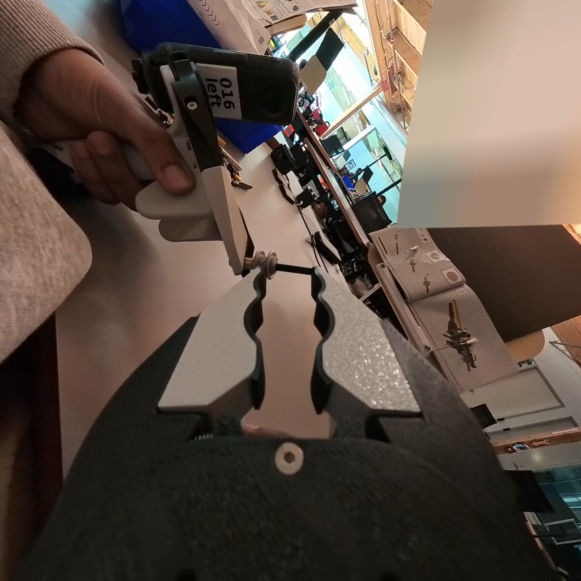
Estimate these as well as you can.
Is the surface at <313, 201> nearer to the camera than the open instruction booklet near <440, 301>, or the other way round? the open instruction booklet near <440, 301>
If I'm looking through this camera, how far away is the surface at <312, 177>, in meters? 2.37 meters
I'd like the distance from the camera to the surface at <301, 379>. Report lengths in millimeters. 320 millimeters
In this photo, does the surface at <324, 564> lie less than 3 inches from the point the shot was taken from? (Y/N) Y
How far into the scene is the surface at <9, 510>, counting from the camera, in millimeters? 101 millimeters
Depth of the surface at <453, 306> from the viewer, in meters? 0.49 meters
